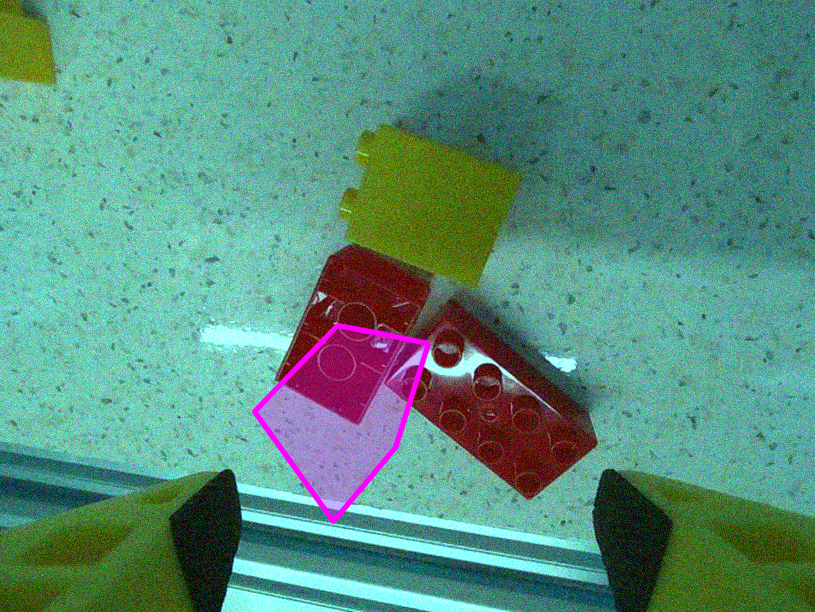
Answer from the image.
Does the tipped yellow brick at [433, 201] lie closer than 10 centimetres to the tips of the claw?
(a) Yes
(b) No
(a) Yes
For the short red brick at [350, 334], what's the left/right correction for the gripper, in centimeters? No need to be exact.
left by 2 centimetres
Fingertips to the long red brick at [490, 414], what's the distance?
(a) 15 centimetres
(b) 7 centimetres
(b) 7 centimetres
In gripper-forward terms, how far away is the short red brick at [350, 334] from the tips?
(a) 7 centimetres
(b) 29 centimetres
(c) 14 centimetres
(a) 7 centimetres
